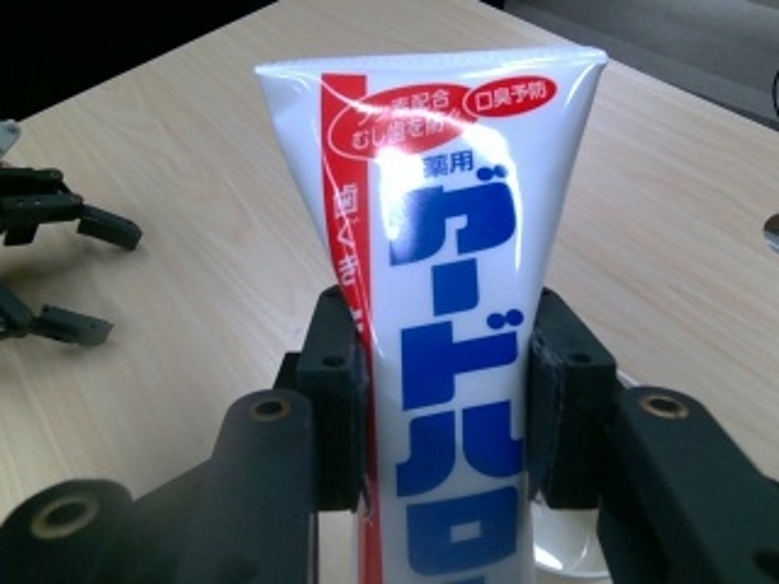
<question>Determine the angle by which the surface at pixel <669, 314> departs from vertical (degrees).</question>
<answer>90</answer>
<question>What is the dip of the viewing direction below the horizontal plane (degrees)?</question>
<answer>54</answer>
